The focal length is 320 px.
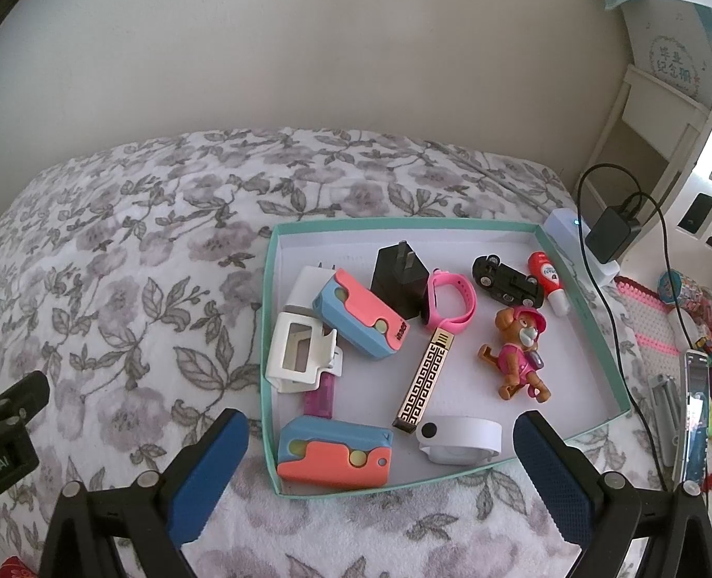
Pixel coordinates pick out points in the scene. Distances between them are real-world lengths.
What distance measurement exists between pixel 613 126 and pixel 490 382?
0.56 metres

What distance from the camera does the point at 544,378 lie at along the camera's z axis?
0.23 m

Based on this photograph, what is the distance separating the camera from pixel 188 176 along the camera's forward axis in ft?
1.30

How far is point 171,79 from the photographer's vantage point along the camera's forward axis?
0.44 metres

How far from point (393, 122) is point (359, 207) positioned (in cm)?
26.6

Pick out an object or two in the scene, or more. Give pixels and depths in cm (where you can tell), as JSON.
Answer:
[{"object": "white band", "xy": [461, 437]}, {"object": "white clip", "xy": [302, 360], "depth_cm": 20.8}, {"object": "black toy car", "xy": [507, 279], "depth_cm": 26.8}, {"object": "white adapter", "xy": [304, 285], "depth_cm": 24.6}, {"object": "pink wristband", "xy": [451, 300], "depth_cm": 27.7}, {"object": "black plug adapter", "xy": [401, 276], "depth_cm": 22.6}]

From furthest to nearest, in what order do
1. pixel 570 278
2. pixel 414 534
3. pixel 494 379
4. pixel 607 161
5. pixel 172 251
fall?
pixel 607 161, pixel 172 251, pixel 570 278, pixel 494 379, pixel 414 534

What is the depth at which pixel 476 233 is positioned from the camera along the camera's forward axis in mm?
322

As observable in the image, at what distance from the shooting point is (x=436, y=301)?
0.903 feet

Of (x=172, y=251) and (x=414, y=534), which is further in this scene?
(x=172, y=251)

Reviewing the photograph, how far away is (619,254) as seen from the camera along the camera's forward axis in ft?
0.95

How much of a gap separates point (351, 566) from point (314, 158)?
45.4 centimetres

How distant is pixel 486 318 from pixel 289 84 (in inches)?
19.45

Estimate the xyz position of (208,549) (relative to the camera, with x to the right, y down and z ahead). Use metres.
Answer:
(-0.104, 0.168, 0.143)

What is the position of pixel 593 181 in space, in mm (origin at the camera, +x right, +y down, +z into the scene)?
(451, -223, 470)

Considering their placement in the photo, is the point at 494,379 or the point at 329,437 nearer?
the point at 329,437

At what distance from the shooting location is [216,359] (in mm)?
234

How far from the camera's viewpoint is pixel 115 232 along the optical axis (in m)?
0.33
